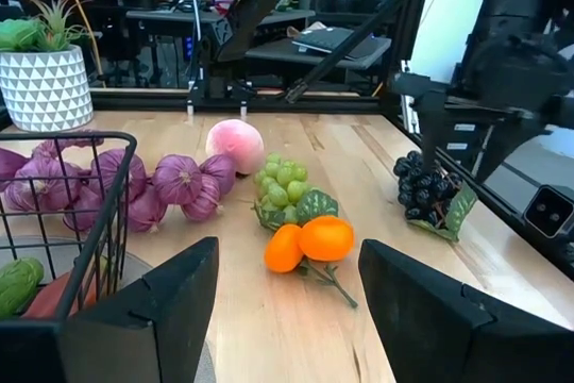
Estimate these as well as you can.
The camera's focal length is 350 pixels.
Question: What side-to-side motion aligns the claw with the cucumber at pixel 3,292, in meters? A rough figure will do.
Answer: left 0.18 m

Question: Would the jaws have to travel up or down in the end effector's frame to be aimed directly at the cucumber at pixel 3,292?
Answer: down

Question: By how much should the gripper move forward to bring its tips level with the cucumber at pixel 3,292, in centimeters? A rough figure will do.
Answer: around 9 cm

